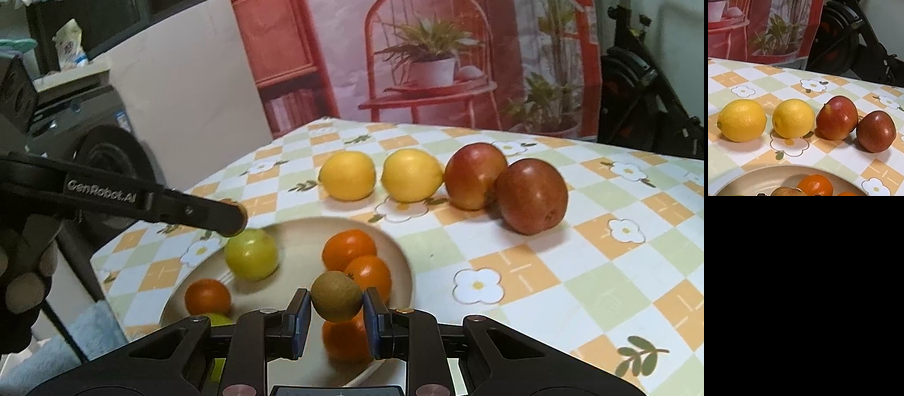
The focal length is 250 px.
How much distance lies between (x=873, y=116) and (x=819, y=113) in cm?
7.8

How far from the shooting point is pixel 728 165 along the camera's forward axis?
27.7 centimetres

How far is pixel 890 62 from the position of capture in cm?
113.3

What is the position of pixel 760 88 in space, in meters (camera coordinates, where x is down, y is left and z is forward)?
(-0.019, 0.085, 0.458)

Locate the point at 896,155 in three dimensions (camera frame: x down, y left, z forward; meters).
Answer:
(0.089, -0.150, 0.376)

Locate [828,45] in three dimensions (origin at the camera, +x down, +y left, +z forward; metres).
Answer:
(-0.325, -0.142, 1.487)

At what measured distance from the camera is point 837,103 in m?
0.35

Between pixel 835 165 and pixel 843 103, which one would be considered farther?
pixel 843 103

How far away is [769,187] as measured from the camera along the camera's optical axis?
0.25 metres

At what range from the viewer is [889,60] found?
1129 millimetres

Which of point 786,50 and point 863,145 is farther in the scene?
point 786,50

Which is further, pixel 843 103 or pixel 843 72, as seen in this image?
pixel 843 72

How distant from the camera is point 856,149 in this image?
36.3 centimetres

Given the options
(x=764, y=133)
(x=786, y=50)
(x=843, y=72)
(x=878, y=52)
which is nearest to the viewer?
(x=764, y=133)

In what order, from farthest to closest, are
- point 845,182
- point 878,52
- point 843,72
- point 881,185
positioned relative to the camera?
point 843,72, point 878,52, point 881,185, point 845,182

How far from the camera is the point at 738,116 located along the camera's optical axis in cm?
29.4

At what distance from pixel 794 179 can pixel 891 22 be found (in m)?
1.48

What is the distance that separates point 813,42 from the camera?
5.069 feet

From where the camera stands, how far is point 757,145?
0.32 meters

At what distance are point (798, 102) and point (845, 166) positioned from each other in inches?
4.29

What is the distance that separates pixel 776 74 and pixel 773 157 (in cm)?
25.6

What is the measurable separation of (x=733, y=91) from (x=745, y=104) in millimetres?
131

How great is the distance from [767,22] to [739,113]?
0.92 metres
